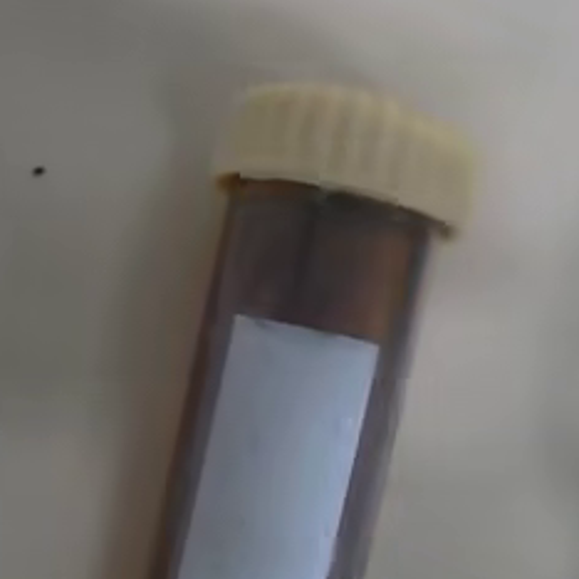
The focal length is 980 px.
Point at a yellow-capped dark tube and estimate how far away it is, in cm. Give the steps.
Location: (342, 179)
Opposite edges: (168, 490), (370, 541)
Size in pixels = sqrt((370 - 168)**2 + (541 - 490)**2) = 208 px
Actual size ~ 2.9 cm
Depth = focal length * actual size / size in pixels = 980 * 2.9 / 208 = 13.7 cm
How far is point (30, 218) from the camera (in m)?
0.143
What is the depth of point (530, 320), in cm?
15.9
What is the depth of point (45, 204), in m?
0.143
